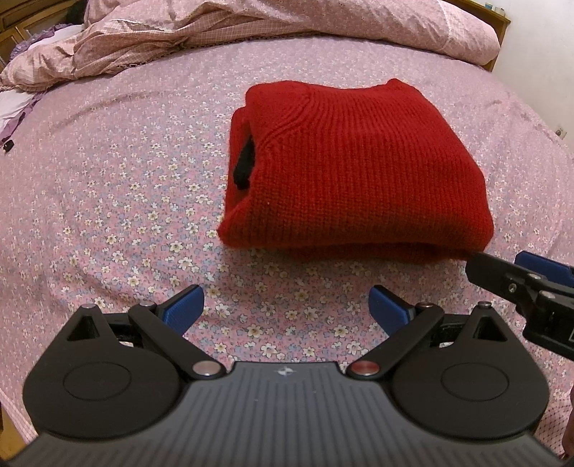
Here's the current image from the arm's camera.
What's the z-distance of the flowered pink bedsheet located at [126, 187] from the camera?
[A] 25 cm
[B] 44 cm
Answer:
[A] 25 cm
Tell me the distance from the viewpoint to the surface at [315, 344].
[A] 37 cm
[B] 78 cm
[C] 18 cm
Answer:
[C] 18 cm
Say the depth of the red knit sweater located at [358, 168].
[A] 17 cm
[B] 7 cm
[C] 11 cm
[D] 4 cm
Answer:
[A] 17 cm
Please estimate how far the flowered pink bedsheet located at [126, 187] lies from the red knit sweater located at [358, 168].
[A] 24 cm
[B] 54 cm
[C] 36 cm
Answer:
[A] 24 cm
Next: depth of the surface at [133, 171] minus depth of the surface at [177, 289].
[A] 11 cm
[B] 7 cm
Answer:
[B] 7 cm
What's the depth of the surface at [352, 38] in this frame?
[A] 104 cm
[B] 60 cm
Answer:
[B] 60 cm
